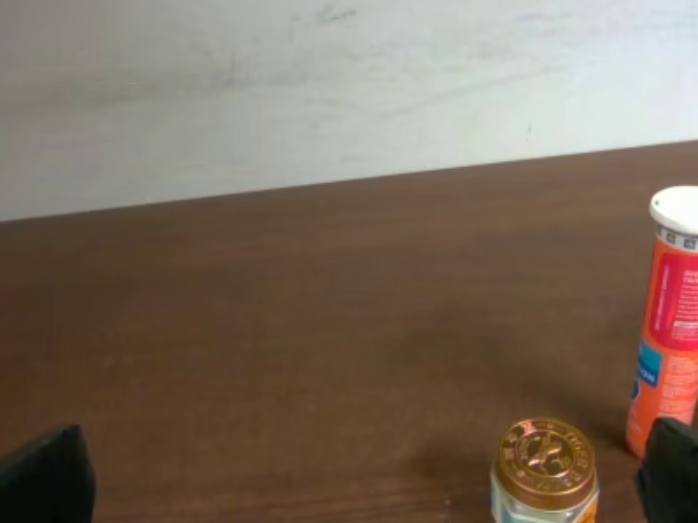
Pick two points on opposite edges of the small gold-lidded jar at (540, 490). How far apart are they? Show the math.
Real size ≈ 4.2 cm
Endpoints: (491, 490), (598, 490)
Size in the image = 598 − 491 = 107 px
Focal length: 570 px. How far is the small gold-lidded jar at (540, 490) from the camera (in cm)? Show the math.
Depth = focal length × real size / size in the image = 570 × 4.2 / 107 = 22.4 cm
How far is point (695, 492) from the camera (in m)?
0.08
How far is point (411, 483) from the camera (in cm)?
28.6
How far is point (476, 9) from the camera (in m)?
0.55
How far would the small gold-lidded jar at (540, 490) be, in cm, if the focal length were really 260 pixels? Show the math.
Depth = focal length × real size / size in the image = 260 × 4.2 / 107 = 10.2 cm
